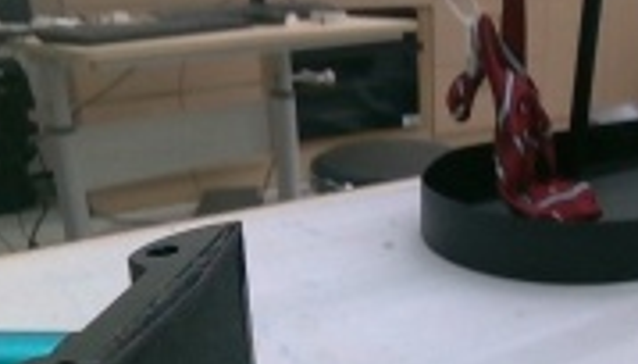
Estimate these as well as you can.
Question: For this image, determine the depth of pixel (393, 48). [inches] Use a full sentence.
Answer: The z-distance from the camera to pixel (393, 48) is 118.7 inches.

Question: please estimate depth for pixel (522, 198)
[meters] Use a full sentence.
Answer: The distance from the camera to pixel (522, 198) is 0.385 meters.

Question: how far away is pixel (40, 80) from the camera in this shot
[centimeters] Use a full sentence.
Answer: The camera is separated from pixel (40, 80) by 181.9 centimeters.

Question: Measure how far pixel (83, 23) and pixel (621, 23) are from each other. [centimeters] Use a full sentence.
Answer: Measured point to point, pixel (83, 23) and pixel (621, 23) are 238.4 centimeters apart.

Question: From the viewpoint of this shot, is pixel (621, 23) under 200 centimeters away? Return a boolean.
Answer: false

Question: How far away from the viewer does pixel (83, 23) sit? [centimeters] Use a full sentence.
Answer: The distance between the lens and pixel (83, 23) is 171.5 centimeters.

